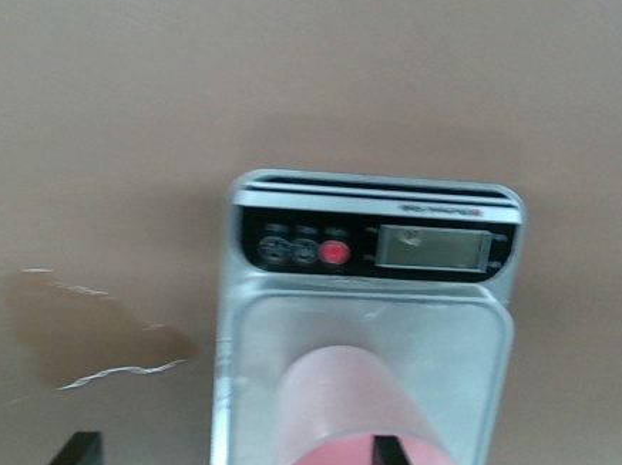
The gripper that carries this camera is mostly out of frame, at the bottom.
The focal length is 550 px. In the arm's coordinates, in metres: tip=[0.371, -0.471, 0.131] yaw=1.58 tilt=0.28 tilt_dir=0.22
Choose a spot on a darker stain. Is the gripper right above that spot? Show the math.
Darker stain: at (83, 341)
Going straight down, the gripper lands at: (235, 286)
Offset right in the image ~ -0.085 m
Offset up in the image ~ -0.037 m
Image right, in the arm's axes = (cos(yaw), sin(yaw)) = (cos(1.58), sin(1.58)) = (-0.009, 1.000)
Image up, in the arm's axes = (-sin(yaw), cos(yaw)) = (-1.000, -0.009)
Move = offset right * image right + offset up * image up = -0.085 * (-0.009, 1.000) + (-0.037) * (-1.000, -0.009) = (0.038, -0.085) m
Goal = tip + move = (0.371, -0.471) + (0.038, -0.085) = (0.409, -0.556) m
Length of the move = sqrt(0.038**2 + (-0.085)**2) = 0.093 m
Lined up (within 0.02 m)? 0.093 >= 0.02, so no
